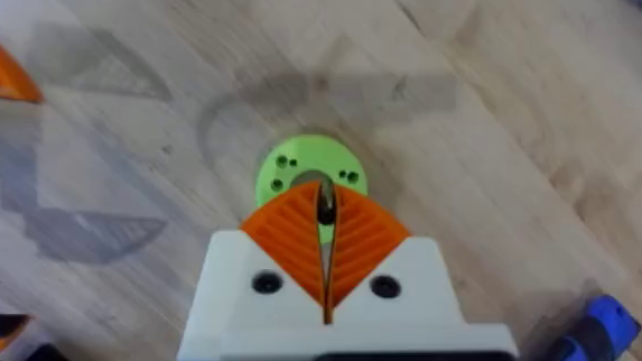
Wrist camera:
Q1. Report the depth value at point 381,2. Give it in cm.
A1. 30.7

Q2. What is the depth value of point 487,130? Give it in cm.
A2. 34.2

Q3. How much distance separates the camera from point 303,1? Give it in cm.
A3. 30.2

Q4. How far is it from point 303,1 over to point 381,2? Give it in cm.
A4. 5.9

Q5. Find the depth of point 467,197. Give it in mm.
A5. 356

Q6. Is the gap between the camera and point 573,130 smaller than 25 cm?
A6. No

